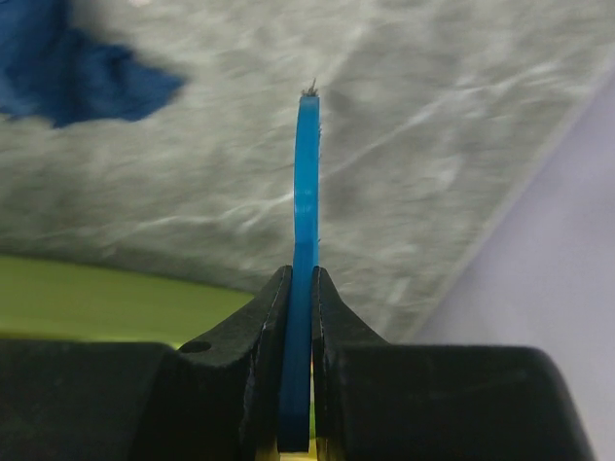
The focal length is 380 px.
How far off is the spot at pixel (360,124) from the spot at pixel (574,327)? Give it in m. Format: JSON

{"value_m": 0.202}

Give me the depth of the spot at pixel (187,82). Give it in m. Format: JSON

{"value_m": 0.202}

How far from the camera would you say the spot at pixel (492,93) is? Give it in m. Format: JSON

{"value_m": 0.234}

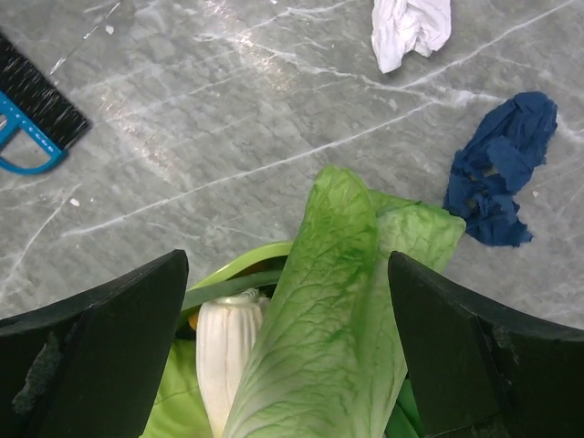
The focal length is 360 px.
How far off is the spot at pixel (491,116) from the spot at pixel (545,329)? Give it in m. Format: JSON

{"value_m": 0.253}

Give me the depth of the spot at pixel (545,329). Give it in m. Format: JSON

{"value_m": 0.074}

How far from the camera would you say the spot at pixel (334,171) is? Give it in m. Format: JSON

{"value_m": 0.183}

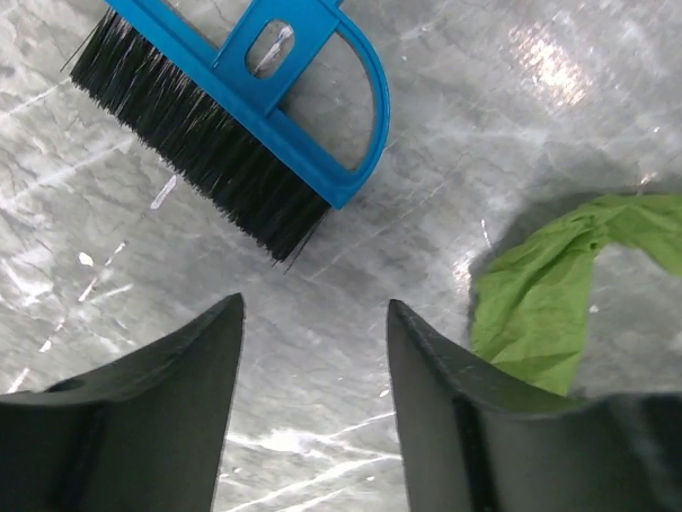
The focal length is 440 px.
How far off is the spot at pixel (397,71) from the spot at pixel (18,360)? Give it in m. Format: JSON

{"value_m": 0.223}

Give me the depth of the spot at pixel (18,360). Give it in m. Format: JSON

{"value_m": 0.215}

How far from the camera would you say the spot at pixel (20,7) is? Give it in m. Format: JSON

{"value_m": 0.157}

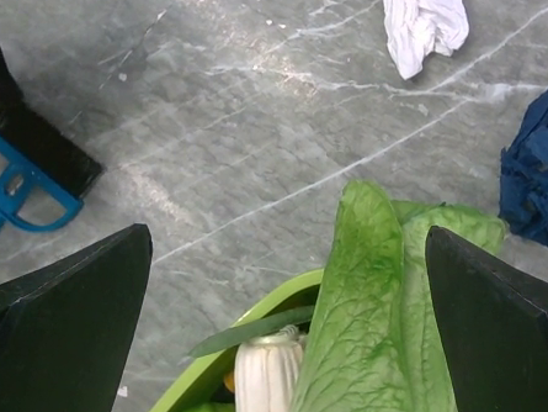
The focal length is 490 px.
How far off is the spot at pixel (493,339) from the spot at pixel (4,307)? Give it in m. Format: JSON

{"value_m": 0.093}

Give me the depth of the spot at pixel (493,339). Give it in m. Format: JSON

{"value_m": 0.098}

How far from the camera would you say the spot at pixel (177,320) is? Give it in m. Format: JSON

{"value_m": 0.381}

